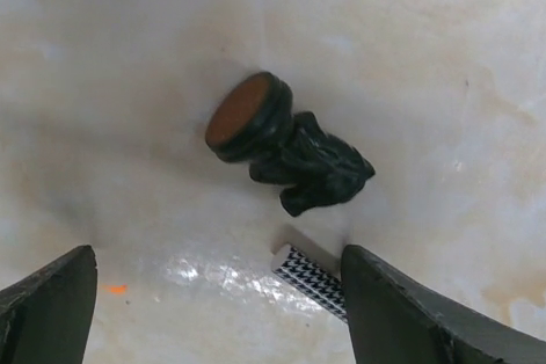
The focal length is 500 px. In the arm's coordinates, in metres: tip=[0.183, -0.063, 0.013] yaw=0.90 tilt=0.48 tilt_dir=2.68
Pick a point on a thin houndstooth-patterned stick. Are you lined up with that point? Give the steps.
Thin houndstooth-patterned stick: at (298, 270)
Spot straight below the gripper: (220, 248)
Offset right in the picture ≈ 0.025 m
Offset up in the picture ≈ -0.006 m
Picture right, in the arm's axes = (cos(yaw), sin(yaw)) = (cos(0.90), sin(0.90)) = (0.622, 0.783)
Picture up, in the arm's axes = (-sin(yaw), cos(yaw)) = (-0.783, 0.622)
Move = offset right * picture right + offset up * picture up = 0.025 * (0.622, 0.783) + (-0.006) * (-0.783, 0.622) = (0.020, 0.016) m
Target = tip + move = (0.183, -0.063) + (0.020, 0.016) = (0.203, -0.047) m
Length of the move = sqrt(0.020^2 + 0.016^2) = 0.026 m
Lined up (within 0.02 m)? 0.026 >= 0.02, so no
